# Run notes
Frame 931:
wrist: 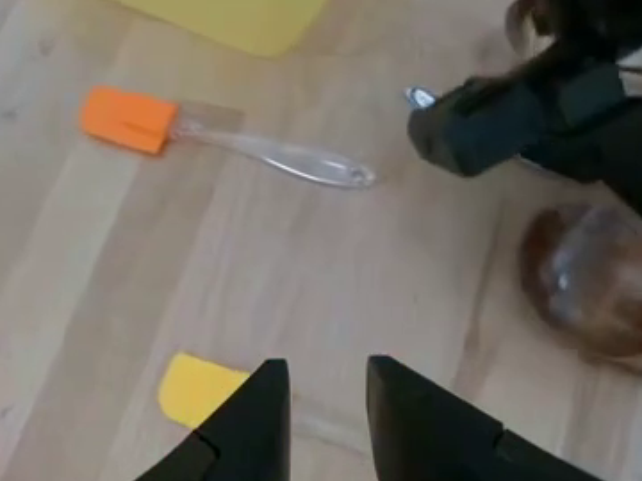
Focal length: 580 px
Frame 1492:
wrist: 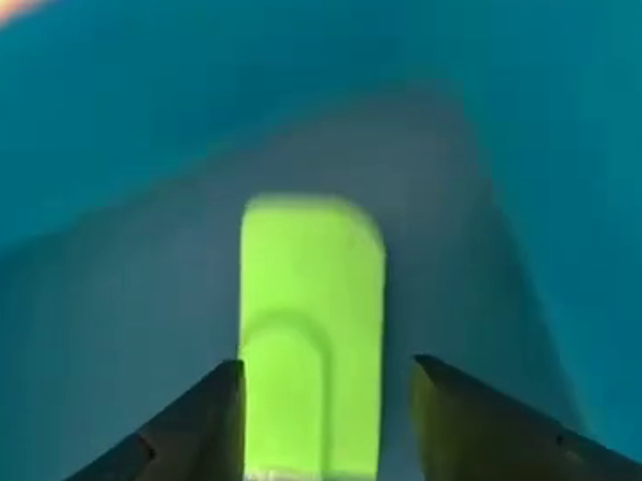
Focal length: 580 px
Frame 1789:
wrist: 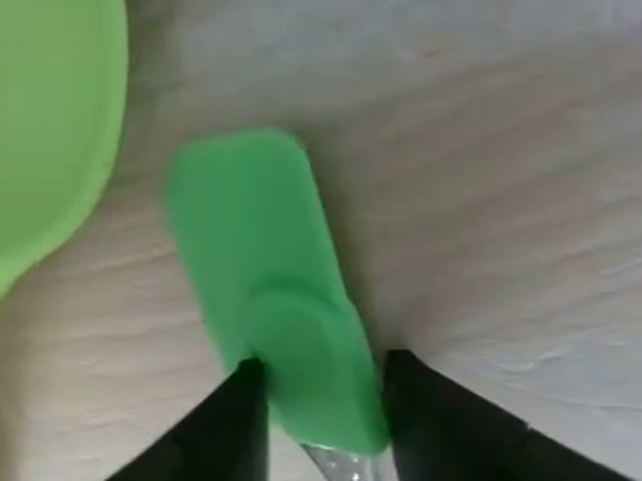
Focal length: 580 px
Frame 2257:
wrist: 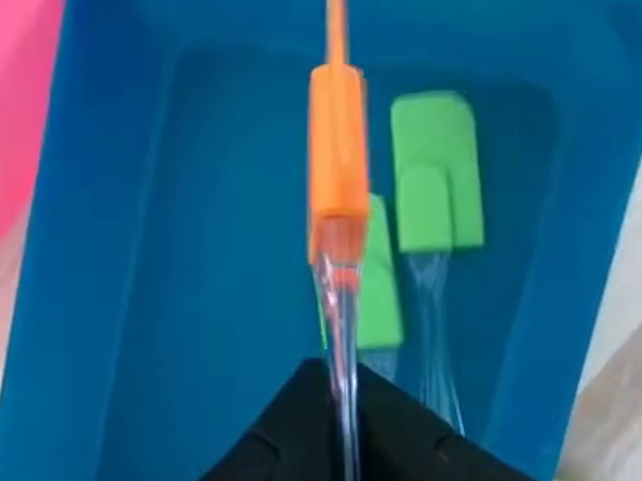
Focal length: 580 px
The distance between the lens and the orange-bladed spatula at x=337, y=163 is 0.095 m.
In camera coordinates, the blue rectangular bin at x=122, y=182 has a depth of 0.240 m.
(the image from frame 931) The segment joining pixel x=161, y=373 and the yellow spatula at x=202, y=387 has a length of 0.024 m.
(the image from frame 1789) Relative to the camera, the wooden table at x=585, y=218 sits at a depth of 0.087 m.
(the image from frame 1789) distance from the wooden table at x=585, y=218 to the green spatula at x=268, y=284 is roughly 0.048 m
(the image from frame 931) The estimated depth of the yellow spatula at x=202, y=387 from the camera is 0.257 m.
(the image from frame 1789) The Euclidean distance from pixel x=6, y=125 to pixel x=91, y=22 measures 0.023 m.
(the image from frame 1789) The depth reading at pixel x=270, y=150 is 0.086 m.
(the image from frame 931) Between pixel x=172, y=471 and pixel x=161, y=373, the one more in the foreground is pixel x=172, y=471.
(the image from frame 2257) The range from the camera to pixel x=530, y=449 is 0.219 m.
